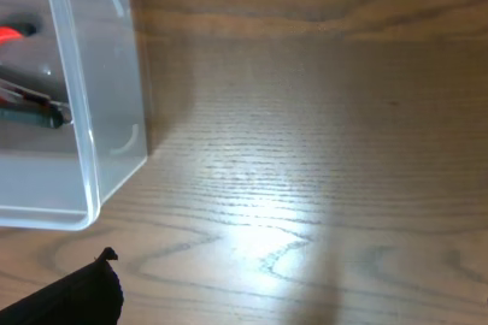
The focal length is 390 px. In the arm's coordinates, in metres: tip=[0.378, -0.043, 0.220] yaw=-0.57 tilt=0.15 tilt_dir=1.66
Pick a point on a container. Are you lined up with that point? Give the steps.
Container: at (12, 175)
Spot straight below the gripper: (331, 106)
Gap right in the picture ≈ -0.302 m
Gap up in the picture ≈ -0.074 m
Picture right, in the arm's axes = (cos(yaw), sin(yaw)) = (cos(-0.57), sin(-0.57)) = (0.842, -0.540)
Picture up, in the arm's axes = (-sin(yaw), cos(yaw)) = (0.540, 0.842)
Move = gap right × picture right + gap up × picture up = -0.302 × (0.842, -0.540) + (-0.074) × (0.540, 0.842) = (-0.294, 0.101) m
Goal = tip + move = (0.378, -0.043) + (-0.294, 0.101) = (0.084, 0.058) m
Distance to move = √((-0.294)² + 0.101²) = 0.311 m
Lined up (within 0.02 m)? 0.311 ≥ 0.02, so no
